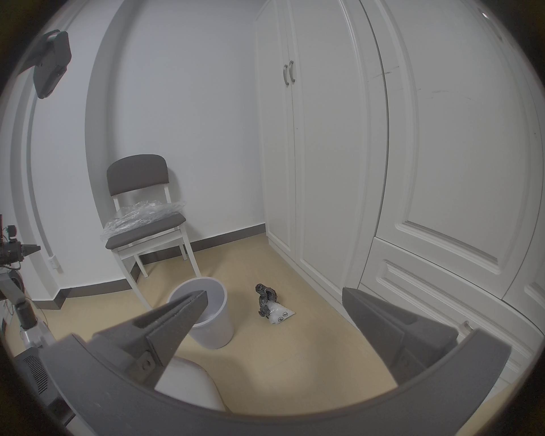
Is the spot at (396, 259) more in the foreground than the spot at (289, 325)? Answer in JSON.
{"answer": true}
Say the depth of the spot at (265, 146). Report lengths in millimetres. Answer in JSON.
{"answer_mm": 838}
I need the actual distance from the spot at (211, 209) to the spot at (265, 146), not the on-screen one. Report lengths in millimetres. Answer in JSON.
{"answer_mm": 636}
